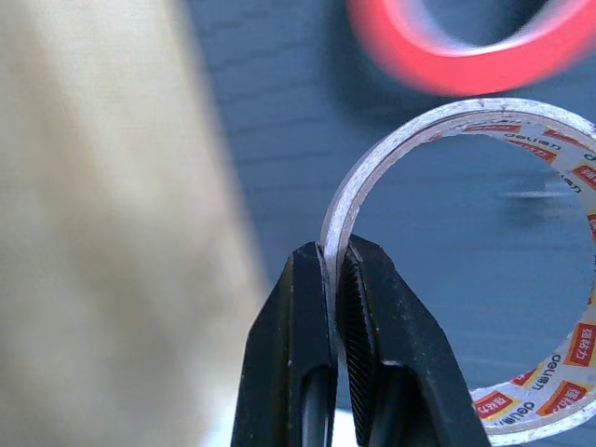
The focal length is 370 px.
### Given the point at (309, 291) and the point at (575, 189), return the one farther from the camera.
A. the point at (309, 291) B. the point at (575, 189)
B

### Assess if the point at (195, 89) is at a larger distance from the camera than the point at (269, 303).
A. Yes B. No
A

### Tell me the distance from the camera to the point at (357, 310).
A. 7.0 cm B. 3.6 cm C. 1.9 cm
A

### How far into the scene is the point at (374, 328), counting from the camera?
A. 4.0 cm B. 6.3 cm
B

